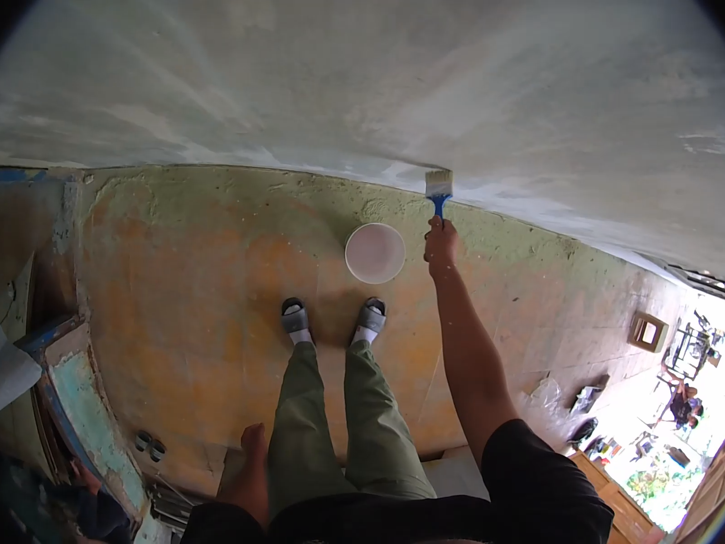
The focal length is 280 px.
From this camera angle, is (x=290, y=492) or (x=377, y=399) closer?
(x=290, y=492)

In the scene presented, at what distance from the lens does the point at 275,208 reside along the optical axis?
3.325ft

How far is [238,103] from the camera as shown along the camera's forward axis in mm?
311

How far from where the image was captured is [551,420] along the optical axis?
1718mm

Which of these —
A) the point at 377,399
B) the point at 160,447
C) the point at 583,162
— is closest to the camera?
the point at 583,162

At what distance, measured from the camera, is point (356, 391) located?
844mm

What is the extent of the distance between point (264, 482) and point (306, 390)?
386 mm

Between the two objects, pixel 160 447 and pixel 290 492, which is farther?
pixel 160 447

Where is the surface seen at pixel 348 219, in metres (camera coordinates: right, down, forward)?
(-0.053, -0.203, 1.076)

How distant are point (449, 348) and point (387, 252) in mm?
666

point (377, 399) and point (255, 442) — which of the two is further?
point (377, 399)

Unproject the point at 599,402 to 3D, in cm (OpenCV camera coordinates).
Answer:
(245.8, 135.9, 185.8)

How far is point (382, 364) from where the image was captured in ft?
4.216

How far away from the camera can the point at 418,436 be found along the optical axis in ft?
4.299

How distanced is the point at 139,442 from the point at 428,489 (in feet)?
5.586

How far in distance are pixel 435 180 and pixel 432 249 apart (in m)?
0.184

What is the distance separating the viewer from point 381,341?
4.093 ft

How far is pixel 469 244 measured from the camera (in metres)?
1.182

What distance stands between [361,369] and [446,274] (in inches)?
24.12

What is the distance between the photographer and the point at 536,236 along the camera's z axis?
48.04 inches

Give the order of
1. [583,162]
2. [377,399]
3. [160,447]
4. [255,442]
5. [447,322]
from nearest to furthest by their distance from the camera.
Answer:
[583,162]
[447,322]
[255,442]
[377,399]
[160,447]

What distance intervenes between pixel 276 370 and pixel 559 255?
62.19 inches

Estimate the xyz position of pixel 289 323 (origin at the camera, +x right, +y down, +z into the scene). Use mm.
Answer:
(-290, 201, 1064)
